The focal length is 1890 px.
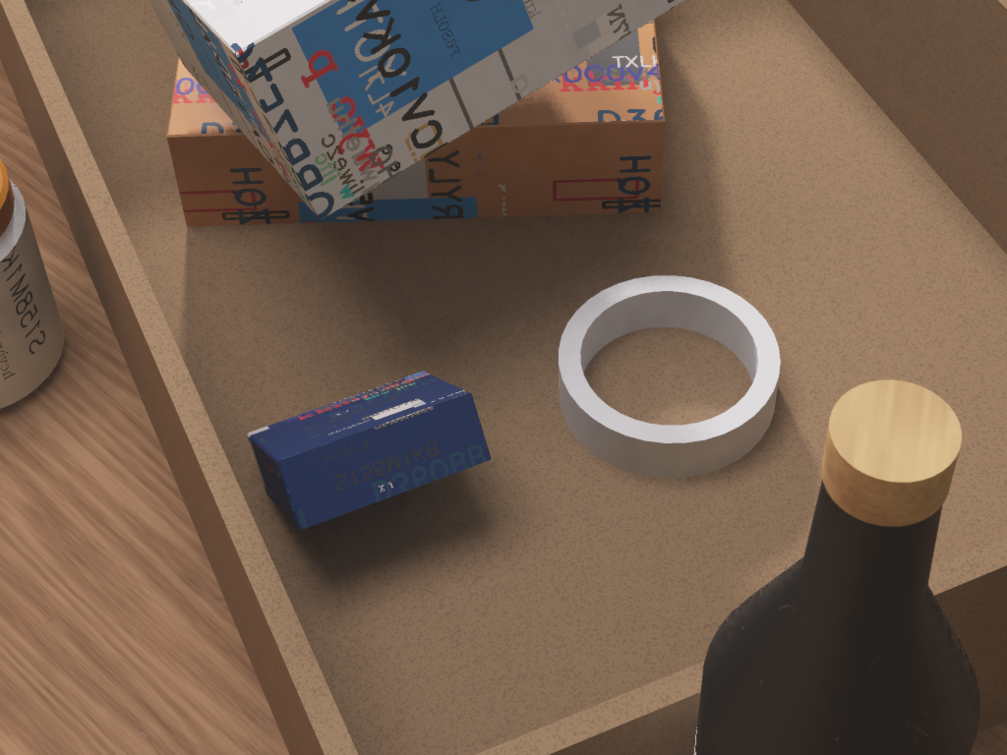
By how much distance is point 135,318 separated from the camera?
71.1cm

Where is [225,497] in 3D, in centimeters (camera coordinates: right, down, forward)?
(-9.6, 4.1, 65.0)

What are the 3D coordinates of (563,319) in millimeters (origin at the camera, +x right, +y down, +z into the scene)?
(27, -27, 856)

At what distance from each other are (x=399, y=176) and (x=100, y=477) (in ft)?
0.644

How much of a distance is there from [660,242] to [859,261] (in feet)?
0.304

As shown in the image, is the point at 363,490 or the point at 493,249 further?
the point at 493,249

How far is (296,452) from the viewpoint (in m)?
0.727

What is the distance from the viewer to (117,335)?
2.770 feet

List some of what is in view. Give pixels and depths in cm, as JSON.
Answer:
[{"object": "box", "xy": [368, 447], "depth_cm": 73.2}]

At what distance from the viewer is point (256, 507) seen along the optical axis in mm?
792

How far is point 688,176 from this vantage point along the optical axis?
2.995 feet

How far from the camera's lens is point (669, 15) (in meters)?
0.991

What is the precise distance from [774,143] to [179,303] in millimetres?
299

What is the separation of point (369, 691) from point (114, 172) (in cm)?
32.5

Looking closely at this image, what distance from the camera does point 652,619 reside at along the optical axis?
751mm

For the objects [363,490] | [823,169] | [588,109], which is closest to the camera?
[363,490]

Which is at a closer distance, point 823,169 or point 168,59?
point 823,169

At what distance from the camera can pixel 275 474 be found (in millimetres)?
740
